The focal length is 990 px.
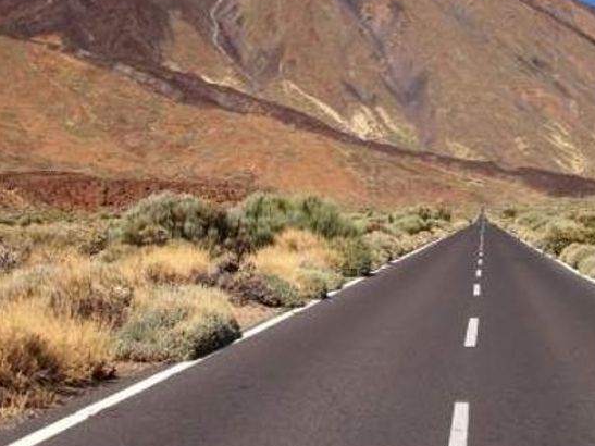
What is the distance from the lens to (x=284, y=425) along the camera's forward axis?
7966 mm

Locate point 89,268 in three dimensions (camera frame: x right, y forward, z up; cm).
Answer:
(-322, 1566, -69)

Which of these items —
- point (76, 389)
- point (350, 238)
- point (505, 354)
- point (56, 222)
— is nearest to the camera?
point (76, 389)

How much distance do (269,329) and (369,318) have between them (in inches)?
75.7

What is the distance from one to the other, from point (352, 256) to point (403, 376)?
51.7ft

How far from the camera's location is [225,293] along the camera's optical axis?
17.7 m

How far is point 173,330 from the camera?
12153mm

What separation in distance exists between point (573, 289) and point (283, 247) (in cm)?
872

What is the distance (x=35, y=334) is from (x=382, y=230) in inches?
1535

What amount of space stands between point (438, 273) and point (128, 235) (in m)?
7.90

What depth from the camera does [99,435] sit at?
7.70m

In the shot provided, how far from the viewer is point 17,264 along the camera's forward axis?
19716 mm

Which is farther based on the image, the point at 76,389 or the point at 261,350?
the point at 261,350

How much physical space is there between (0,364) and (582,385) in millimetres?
5528

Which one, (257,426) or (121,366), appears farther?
(121,366)

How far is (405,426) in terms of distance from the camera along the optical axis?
789 cm

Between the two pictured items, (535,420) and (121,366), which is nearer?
(535,420)

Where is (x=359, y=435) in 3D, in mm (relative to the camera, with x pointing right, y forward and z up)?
(475, 7613, -1610)

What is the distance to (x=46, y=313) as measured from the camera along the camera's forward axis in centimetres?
1144

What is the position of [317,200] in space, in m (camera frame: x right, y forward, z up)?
(0.65, 32.52, 0.74)

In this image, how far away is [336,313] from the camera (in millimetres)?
15960

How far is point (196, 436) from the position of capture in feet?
25.0

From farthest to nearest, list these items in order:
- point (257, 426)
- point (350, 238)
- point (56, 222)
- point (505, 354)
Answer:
point (56, 222)
point (350, 238)
point (505, 354)
point (257, 426)
